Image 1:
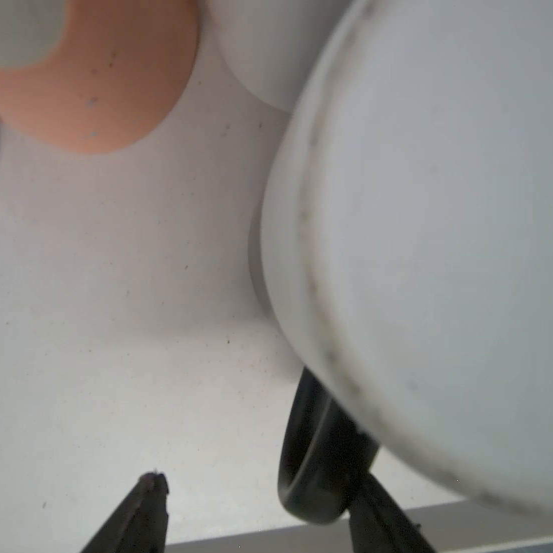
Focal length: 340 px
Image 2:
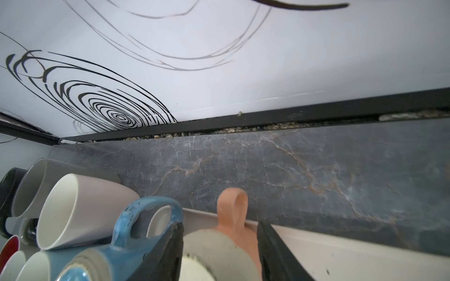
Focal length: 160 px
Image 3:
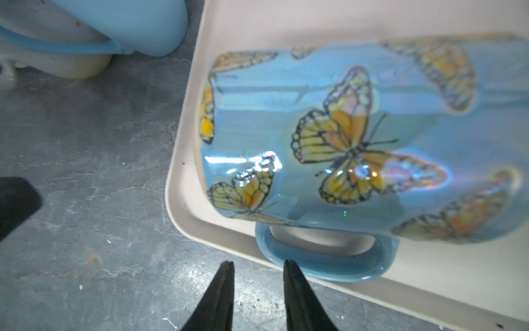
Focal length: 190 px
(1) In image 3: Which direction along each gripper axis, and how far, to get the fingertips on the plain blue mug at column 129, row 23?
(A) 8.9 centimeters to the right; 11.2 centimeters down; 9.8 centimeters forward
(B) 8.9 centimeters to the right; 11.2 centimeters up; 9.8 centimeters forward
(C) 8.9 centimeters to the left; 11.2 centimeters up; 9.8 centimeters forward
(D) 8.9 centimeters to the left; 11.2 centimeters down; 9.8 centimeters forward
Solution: (C)
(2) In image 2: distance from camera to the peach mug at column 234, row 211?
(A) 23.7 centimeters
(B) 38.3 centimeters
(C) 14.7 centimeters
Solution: (C)
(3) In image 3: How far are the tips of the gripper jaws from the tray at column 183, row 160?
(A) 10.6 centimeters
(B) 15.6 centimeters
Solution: (A)
